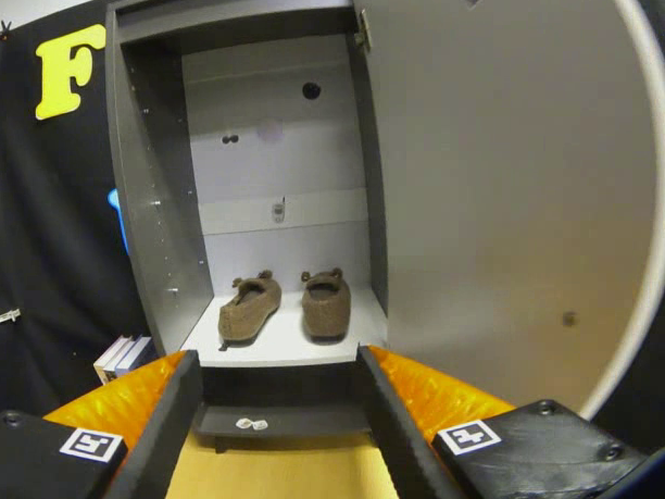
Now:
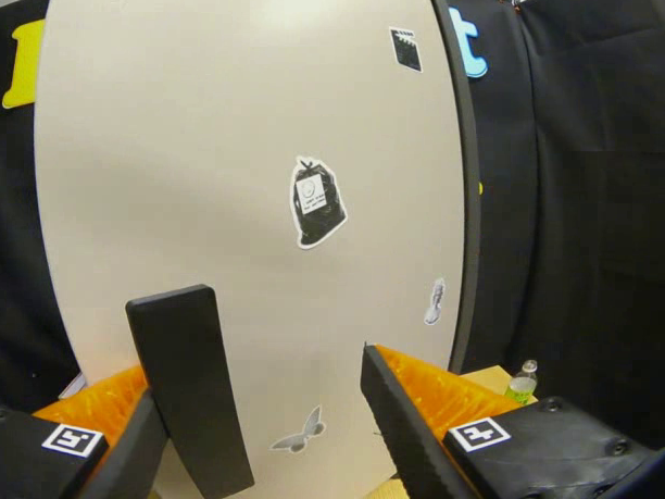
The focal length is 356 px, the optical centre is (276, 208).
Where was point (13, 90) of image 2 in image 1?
[45, 102]
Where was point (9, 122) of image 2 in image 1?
[44, 130]
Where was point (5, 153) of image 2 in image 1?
[42, 158]
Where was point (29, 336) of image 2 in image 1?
[72, 317]
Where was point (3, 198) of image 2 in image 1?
[45, 198]
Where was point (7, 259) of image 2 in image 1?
[50, 250]
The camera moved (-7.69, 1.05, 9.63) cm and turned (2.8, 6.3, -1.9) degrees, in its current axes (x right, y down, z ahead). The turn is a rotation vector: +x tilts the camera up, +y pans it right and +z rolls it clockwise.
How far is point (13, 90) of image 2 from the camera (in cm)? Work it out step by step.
In image 1: (45, 102)
Lens distortion: too large to triangulate
Depth by eye ~ 67.0 cm
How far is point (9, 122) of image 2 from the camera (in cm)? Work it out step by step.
In image 1: (44, 130)
Lens distortion: too large to triangulate
Depth by eye ~ 67.9 cm
